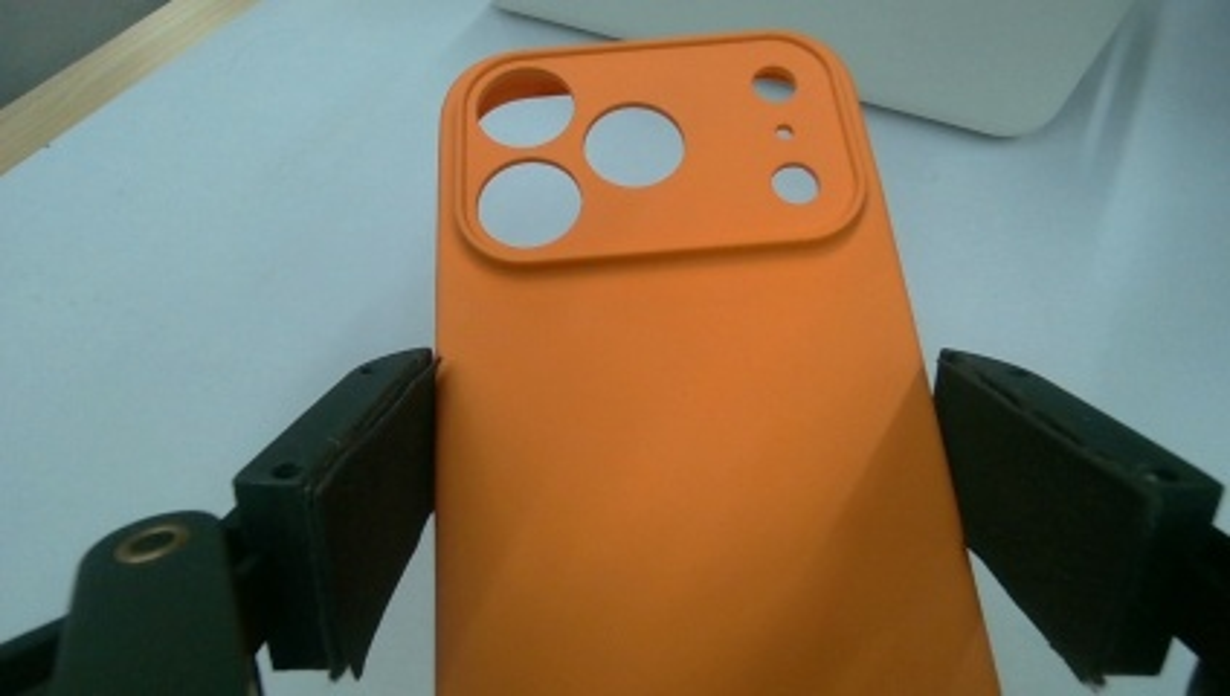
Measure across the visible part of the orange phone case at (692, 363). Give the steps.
Real size ≈ 6.6 cm
Opposite edges: (442, 363), (921, 363)
Size in pixels = 921 - 442 = 479 px
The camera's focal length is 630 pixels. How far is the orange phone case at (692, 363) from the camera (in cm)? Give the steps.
Depth = focal length * real size / size in pixels = 630 * 6.6 / 479 = 8.7 cm
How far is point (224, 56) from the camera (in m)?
0.32
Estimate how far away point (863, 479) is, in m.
0.08
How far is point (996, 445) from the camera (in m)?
0.08
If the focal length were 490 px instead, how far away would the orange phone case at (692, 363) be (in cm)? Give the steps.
Depth = focal length * real size / size in pixels = 490 * 6.6 / 479 = 6.8 cm
